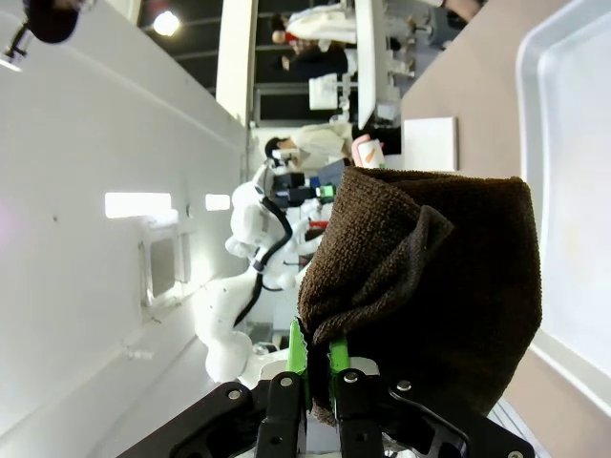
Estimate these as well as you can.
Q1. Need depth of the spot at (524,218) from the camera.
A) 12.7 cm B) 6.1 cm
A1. A)

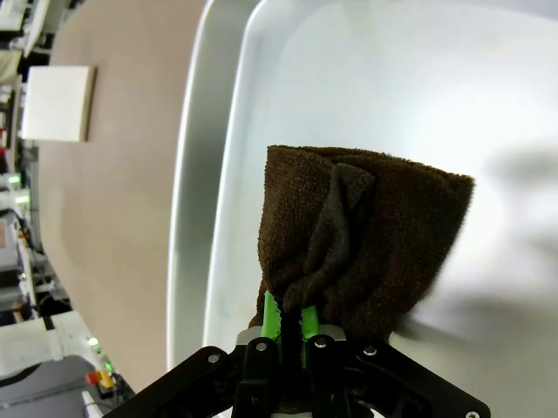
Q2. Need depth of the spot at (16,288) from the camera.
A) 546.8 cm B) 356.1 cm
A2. B)

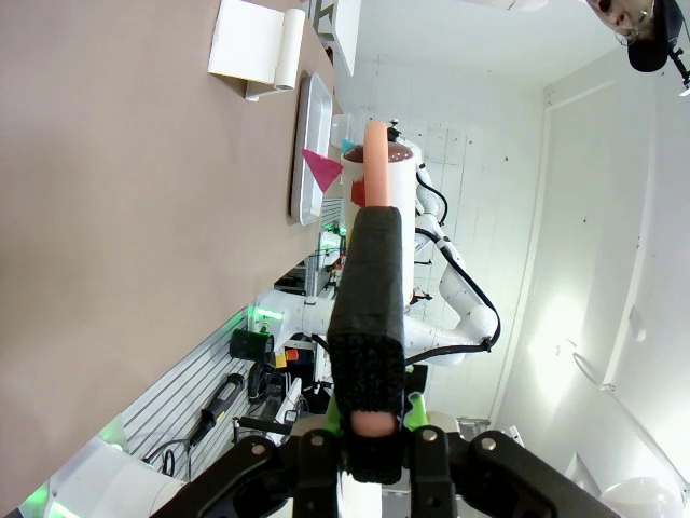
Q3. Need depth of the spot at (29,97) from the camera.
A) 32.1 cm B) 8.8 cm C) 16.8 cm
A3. C)

